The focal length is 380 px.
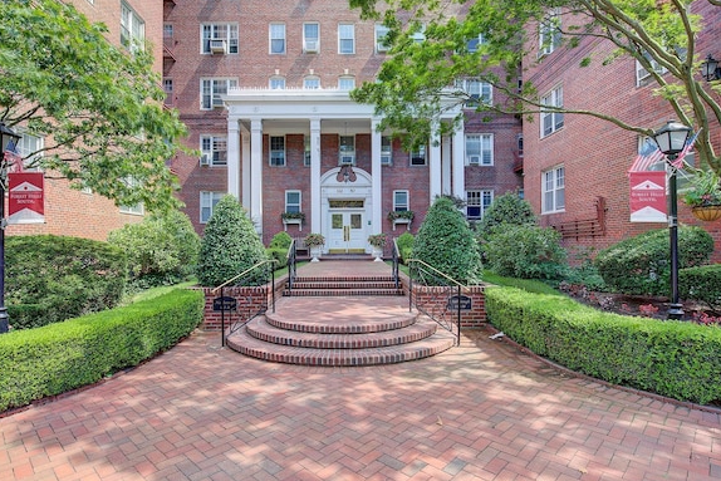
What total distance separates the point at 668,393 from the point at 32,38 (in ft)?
28.5

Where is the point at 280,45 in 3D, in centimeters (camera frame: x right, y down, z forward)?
(-434, -1050, 2016)

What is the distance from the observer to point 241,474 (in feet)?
9.98

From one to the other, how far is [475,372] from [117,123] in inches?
254

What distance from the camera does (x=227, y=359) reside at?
19.7 ft

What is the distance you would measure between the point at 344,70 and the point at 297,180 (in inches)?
254

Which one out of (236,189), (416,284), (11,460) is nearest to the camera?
(11,460)

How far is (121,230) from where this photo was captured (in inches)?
476

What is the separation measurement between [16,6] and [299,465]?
20.0 feet

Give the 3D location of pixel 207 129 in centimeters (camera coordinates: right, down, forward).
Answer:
(-817, -590, 1981)

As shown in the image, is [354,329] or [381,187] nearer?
[354,329]

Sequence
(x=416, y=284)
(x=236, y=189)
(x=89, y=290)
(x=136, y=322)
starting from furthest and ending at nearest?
1. (x=236, y=189)
2. (x=416, y=284)
3. (x=89, y=290)
4. (x=136, y=322)

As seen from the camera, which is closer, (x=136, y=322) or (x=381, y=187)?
(x=136, y=322)

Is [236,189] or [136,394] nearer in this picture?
[136,394]

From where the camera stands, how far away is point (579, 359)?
17.7 ft

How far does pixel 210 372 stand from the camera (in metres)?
5.45

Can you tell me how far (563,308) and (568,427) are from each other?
8.29 feet

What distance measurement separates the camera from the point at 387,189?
19948 millimetres

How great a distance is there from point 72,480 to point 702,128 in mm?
9351

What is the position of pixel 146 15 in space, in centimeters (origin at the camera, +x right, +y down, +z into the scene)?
(-882, -924, 1513)

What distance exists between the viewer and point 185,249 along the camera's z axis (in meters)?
12.5

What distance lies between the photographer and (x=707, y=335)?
440 centimetres

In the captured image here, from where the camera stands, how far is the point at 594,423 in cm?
398
